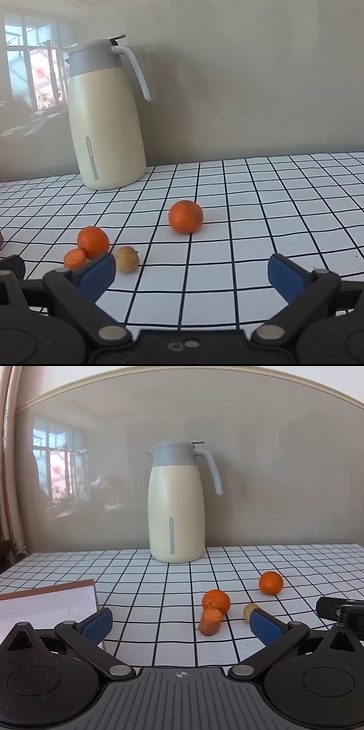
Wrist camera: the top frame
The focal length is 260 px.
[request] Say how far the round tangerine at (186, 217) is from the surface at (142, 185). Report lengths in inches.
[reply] 7.6
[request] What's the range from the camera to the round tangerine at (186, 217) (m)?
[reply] 0.306
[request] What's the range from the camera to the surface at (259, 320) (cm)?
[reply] 18.6
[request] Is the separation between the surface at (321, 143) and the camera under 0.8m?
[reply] Yes
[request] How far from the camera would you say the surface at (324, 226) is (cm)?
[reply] 28.7
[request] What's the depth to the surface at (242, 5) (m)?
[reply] 0.449
